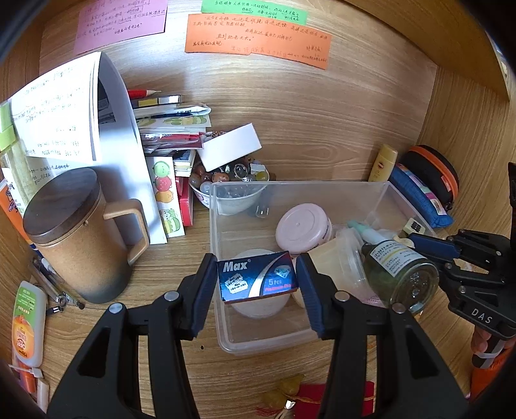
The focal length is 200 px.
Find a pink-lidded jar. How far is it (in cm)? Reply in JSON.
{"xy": [305, 227], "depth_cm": 19.9}
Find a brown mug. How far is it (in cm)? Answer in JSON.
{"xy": [94, 274], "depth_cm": 12.1}
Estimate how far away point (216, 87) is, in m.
0.23
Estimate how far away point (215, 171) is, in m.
0.23
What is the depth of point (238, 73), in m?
0.23
